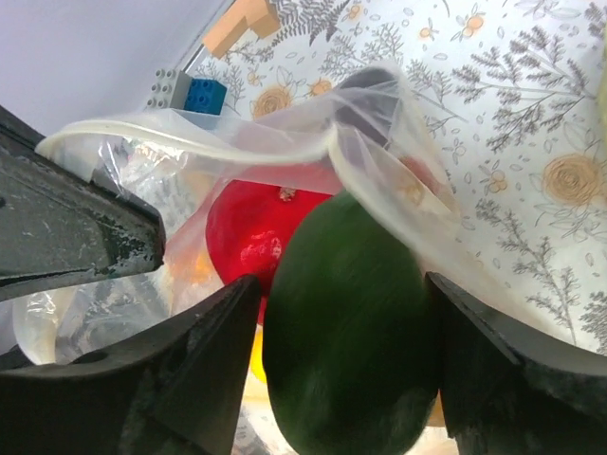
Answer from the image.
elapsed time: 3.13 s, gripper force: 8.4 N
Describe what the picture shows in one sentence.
A dark gripper holds a dark green, rounded object at a translucent plastic bag that has a red object and other items in it, on a floral-patterned surface with a few blocks nearby.
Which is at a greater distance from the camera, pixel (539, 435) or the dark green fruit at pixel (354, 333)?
The dark green fruit at pixel (354, 333).
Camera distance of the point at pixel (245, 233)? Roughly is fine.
156 millimeters.
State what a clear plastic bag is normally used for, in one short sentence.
It is normally used for holding and carrying items.
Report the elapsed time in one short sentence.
The elapsed time is 3.13 s.
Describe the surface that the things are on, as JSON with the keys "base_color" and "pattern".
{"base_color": "white", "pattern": "floral"}
